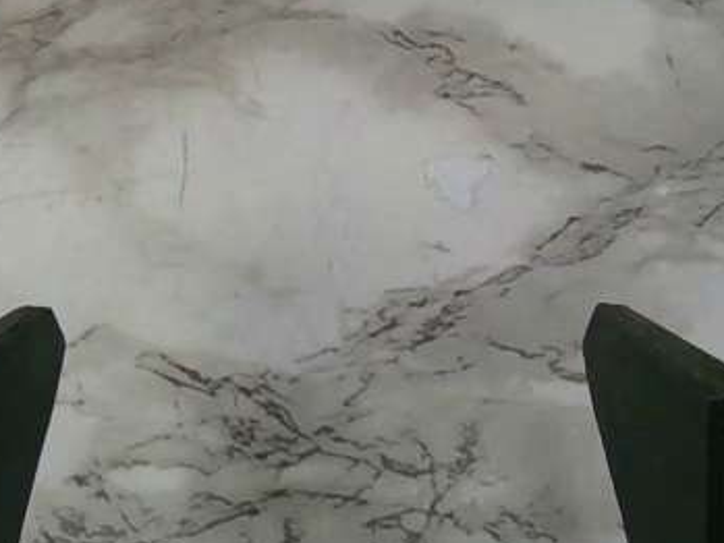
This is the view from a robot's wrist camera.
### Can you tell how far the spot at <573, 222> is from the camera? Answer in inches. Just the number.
8.4

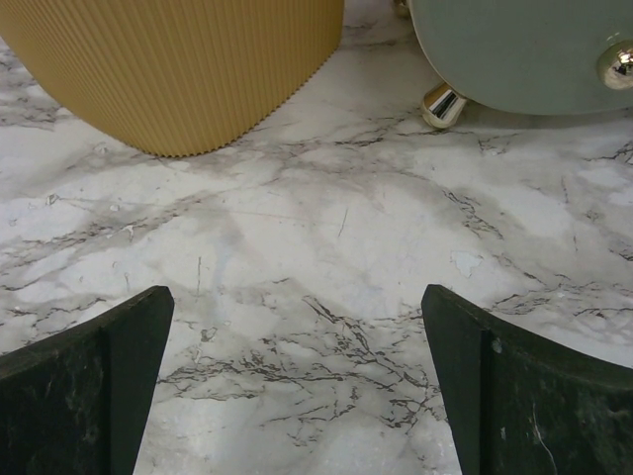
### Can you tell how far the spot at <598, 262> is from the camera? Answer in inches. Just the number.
8.8

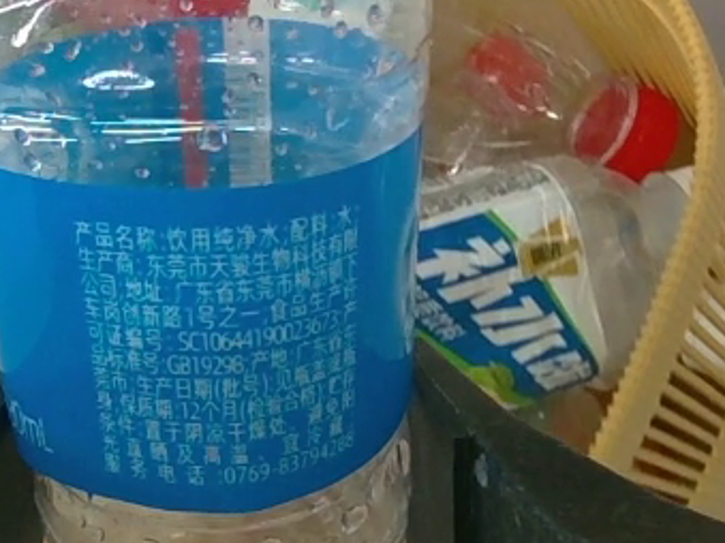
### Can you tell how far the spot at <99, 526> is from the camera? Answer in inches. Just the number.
4.3

